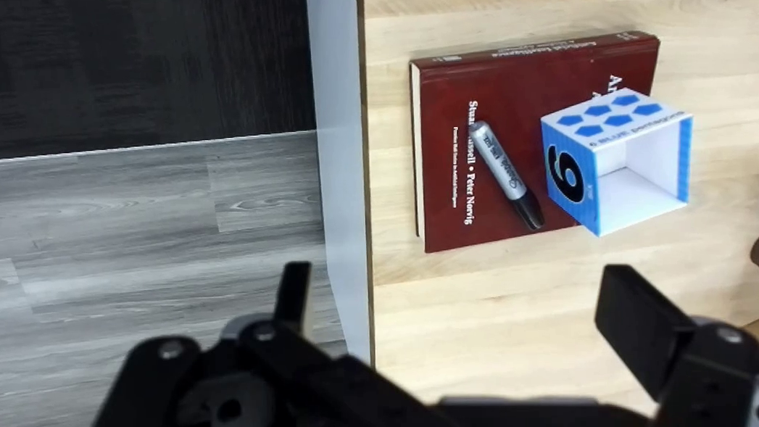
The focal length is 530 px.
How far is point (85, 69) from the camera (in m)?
1.242
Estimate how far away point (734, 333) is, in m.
0.116
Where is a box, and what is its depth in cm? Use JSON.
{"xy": [617, 138], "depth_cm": 44.9}
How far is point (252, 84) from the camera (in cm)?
133.2
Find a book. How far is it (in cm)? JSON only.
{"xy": [485, 93], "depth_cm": 50.1}
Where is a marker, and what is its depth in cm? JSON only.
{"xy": [523, 199], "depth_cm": 54.7}
